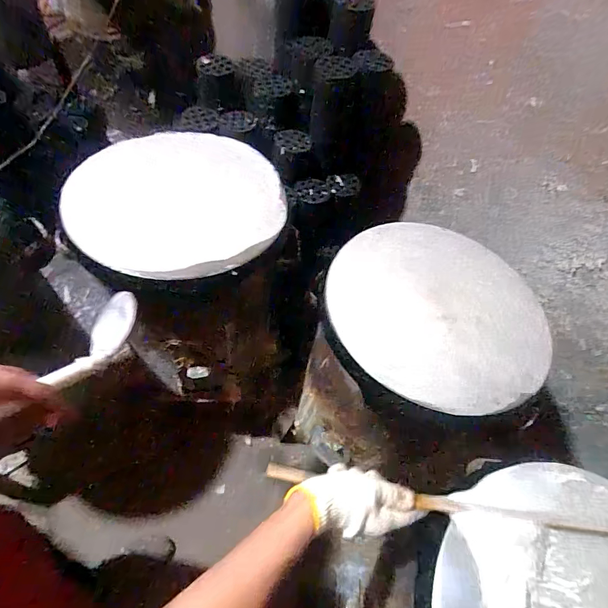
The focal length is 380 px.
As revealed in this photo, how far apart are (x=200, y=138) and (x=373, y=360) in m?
0.568

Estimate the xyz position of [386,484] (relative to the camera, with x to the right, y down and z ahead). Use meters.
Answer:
(0.094, 0.205, 0.432)

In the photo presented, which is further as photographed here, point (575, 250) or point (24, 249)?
point (575, 250)

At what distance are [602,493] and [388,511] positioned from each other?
0.306 m

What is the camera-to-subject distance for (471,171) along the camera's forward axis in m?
1.045

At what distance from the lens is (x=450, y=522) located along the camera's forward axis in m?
0.452

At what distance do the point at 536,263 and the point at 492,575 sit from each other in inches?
32.84

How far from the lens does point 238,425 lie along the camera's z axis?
3.571 feet

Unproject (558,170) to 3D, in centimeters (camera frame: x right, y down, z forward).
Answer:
(60.3, -31.7, 89.8)

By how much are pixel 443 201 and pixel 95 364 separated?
104.2 cm

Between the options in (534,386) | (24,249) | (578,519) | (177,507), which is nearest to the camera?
(578,519)

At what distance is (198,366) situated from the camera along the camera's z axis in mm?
811

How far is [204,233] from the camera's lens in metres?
0.805

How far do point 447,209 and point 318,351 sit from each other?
2.362 ft

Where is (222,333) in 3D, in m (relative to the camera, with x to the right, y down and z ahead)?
(-0.177, 0.065, 0.822)

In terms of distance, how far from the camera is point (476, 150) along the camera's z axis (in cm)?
100.9

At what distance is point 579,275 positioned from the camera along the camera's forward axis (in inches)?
37.78

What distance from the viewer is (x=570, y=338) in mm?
1026

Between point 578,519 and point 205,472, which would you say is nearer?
point 578,519

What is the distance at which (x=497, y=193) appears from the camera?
1.035m

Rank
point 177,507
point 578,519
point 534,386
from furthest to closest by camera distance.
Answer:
point 177,507
point 534,386
point 578,519

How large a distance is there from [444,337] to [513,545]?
0.898 feet
